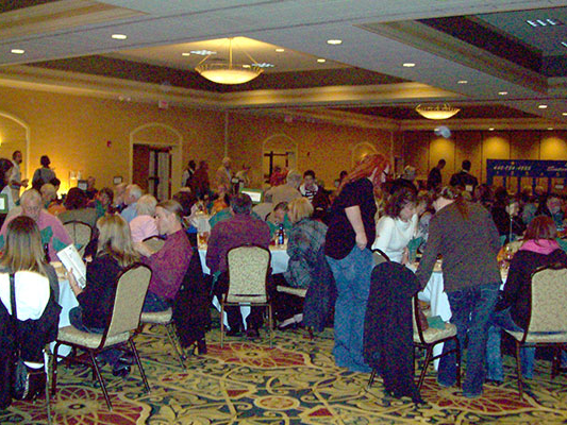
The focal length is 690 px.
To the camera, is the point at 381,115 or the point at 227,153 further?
the point at 381,115

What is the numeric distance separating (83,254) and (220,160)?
38.5 ft

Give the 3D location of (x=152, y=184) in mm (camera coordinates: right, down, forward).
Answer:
(-3214, -692, 16920)

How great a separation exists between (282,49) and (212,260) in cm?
659

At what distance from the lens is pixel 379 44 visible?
25.5ft

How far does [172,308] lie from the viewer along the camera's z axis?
530 centimetres

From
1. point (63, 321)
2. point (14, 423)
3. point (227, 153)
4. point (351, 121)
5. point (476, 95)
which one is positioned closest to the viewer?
point (14, 423)

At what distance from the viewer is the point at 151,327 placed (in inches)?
259

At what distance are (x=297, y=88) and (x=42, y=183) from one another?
5.89 metres

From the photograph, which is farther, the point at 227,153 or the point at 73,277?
the point at 227,153

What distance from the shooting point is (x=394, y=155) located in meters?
24.8

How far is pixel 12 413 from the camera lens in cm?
423

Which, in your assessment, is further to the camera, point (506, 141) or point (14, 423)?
point (506, 141)

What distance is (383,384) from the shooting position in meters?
4.82

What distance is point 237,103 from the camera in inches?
630

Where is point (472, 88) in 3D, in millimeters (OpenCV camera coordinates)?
(3215, -2105, 11729)

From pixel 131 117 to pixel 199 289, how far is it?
11.1m

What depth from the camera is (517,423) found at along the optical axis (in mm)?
4250

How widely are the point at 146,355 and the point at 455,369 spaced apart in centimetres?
244

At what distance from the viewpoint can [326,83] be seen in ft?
47.4

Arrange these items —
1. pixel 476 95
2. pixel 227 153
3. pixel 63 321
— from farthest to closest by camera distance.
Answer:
1. pixel 227 153
2. pixel 476 95
3. pixel 63 321

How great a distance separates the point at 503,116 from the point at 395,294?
1868cm

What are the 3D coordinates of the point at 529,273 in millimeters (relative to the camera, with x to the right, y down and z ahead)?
(1666, 415, 4685)
